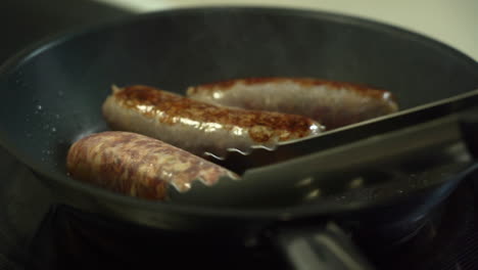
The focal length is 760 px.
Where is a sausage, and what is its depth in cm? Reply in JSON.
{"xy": [200, 122], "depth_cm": 41.1}
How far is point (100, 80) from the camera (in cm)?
48.5
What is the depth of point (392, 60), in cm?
47.2
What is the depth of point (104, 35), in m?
0.481
